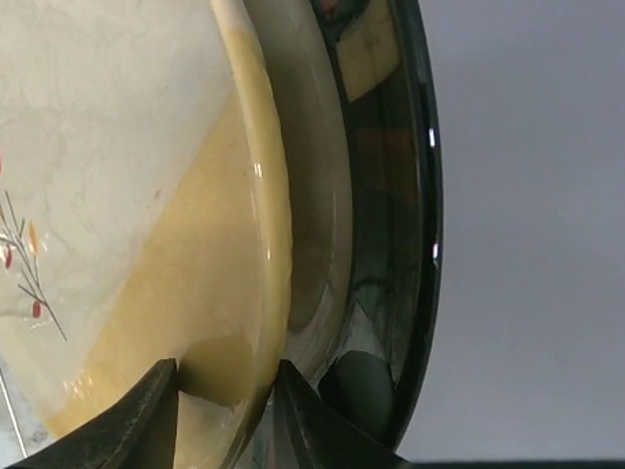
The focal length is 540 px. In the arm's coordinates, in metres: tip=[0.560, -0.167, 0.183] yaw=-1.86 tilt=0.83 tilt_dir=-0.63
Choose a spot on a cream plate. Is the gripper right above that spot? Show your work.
Cream plate: pixel (100, 100)
Where the gripper would land: (224, 373)
Gap right in the picture ≈ -0.027 m
Gap up in the picture ≈ 0.077 m
Picture right, in the arm's axes = (cos(yaw), sin(yaw)) = (cos(-1.86), sin(-1.86)) = (-0.285, -0.958)
Picture up, in the arm's axes = (-sin(yaw), cos(yaw)) = (0.958, -0.285)
Move = gap right * picture right + gap up * picture up = -0.027 * (-0.285, -0.958) + 0.077 * (0.958, -0.285) = (0.081, 0.004) m
Goal = tip + move = (0.560, -0.167) + (0.081, 0.004) = (0.641, -0.163) m
Distance to move = sqrt(0.081^2 + 0.004^2) = 0.081 m
Lined up (within 0.02 m)? 0.081 >= 0.02, so no
